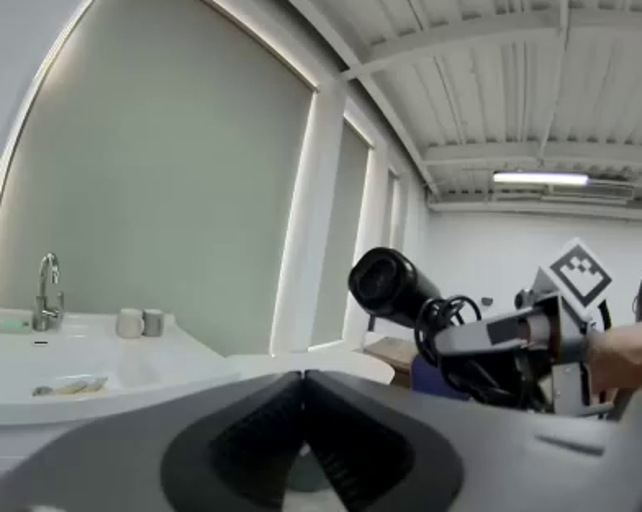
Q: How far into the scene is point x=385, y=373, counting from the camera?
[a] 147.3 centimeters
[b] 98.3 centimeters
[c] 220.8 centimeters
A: [a]
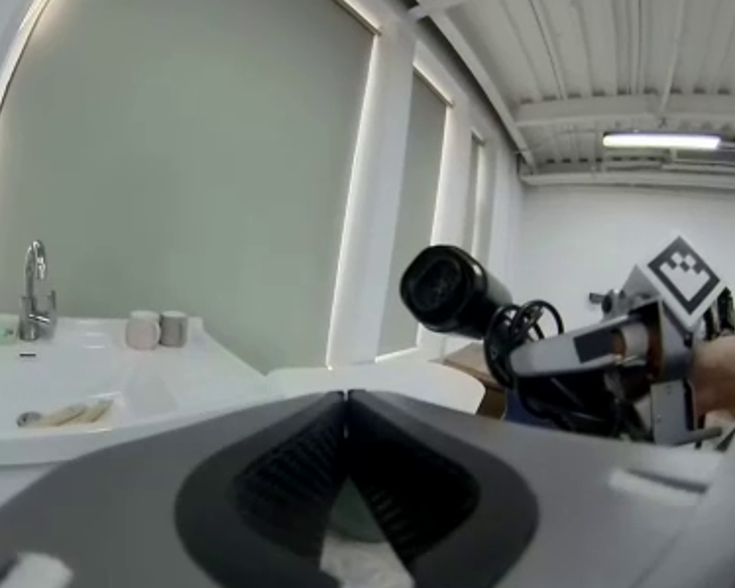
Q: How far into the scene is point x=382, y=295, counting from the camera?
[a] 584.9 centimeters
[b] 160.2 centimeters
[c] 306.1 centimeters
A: [b]
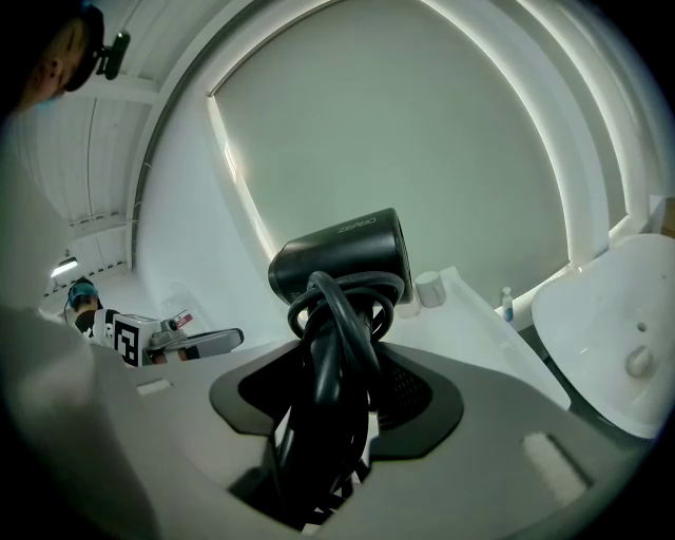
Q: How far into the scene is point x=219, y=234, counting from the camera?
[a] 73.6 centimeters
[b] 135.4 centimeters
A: [a]
